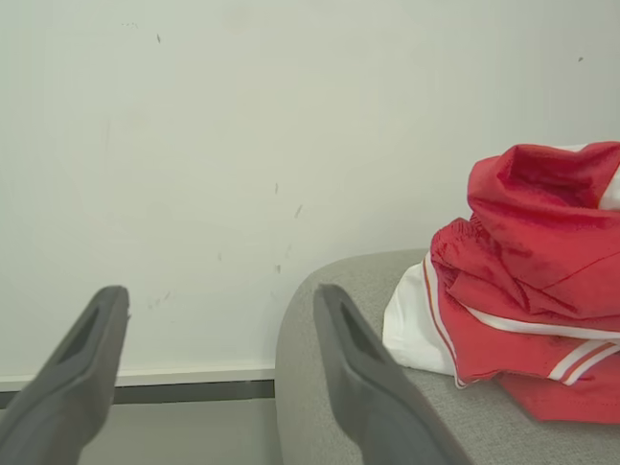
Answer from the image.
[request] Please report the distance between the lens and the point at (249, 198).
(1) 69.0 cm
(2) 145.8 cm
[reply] (1)
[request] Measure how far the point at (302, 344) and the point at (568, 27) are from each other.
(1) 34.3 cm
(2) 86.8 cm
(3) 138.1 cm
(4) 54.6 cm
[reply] (4)
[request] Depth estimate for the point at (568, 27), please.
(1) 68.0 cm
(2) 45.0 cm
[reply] (1)
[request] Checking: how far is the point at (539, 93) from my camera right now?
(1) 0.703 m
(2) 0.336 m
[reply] (1)
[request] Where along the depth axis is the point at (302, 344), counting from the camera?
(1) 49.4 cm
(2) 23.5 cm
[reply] (1)
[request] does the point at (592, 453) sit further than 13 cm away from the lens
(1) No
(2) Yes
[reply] (2)
